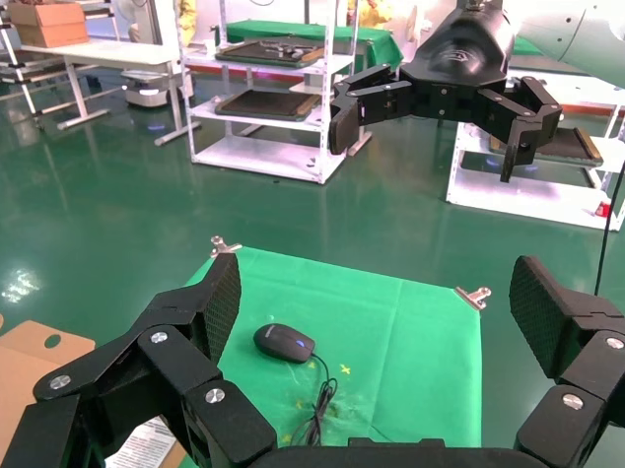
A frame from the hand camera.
If I'm looking through this camera, how far away is the mouse? Give it in mm.
=> 675 millimeters
Quick one: is the mouse under 24 millimeters wide? Yes or no?
=> No
how long the mouse in real life
Give it in mm.
=> 95 millimeters
